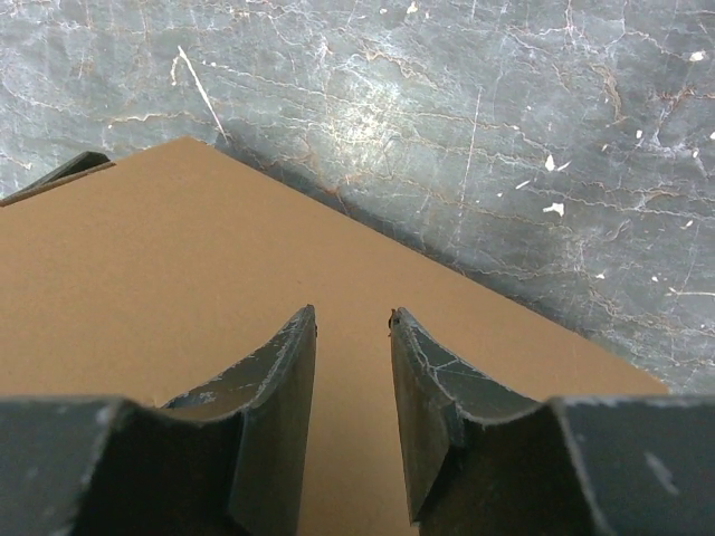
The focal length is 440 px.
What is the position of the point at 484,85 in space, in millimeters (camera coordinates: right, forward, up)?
(68, 231, 98)

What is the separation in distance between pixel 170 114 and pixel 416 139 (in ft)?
0.566

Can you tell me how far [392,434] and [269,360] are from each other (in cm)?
8.8

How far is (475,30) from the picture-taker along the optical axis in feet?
0.735

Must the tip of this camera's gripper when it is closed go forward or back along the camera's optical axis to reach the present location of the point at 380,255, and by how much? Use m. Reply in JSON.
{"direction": "forward", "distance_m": 0.094}

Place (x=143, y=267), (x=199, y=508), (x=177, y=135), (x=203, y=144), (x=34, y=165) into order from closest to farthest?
(x=199, y=508), (x=143, y=267), (x=203, y=144), (x=177, y=135), (x=34, y=165)

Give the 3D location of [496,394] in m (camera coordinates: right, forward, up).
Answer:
(0.025, 0.078, -0.022)

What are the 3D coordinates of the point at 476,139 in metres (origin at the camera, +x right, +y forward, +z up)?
(0.066, 0.241, 0.072)

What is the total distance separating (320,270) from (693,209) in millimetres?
192

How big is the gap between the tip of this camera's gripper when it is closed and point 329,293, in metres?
0.064

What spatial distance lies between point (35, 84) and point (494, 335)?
376mm

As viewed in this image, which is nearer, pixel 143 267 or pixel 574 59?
pixel 143 267

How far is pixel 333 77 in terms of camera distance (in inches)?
10.05

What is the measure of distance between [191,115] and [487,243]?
21.2 cm

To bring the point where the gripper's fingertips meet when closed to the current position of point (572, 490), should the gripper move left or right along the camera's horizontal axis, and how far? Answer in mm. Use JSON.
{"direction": "right", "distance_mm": 18}

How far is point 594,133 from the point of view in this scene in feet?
0.728

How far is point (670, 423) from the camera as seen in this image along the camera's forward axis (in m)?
0.033

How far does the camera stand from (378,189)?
0.268 m

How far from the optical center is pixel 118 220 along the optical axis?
20.3 cm

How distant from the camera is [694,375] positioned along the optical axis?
0.802 ft

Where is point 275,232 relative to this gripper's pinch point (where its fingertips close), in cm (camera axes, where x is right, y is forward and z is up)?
(-4.2, 8.3, 3.6)

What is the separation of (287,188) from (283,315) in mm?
99

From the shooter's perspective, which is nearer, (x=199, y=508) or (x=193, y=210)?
(x=199, y=508)

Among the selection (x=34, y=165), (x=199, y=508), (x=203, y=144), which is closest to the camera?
(x=199, y=508)

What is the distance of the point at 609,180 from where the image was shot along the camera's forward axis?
0.227 m

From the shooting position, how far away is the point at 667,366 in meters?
0.247

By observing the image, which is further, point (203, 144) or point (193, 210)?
point (203, 144)
